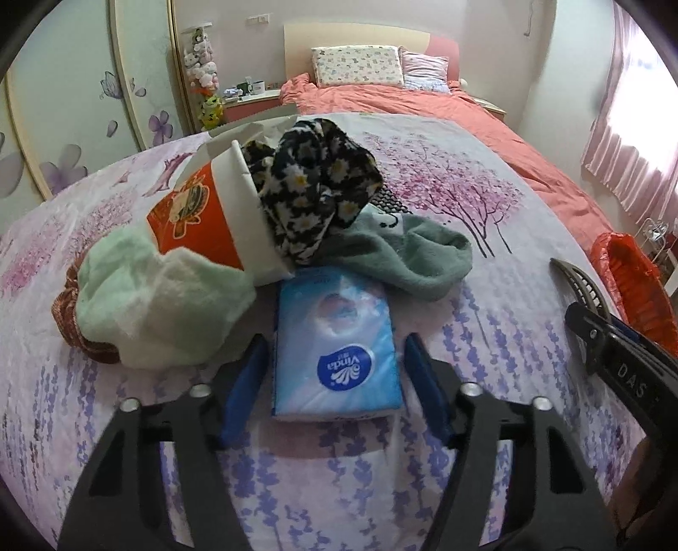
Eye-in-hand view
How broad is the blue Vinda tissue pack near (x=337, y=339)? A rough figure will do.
2 inches.

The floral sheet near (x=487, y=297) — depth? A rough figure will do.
6 inches.

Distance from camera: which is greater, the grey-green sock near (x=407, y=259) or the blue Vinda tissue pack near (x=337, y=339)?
The grey-green sock.

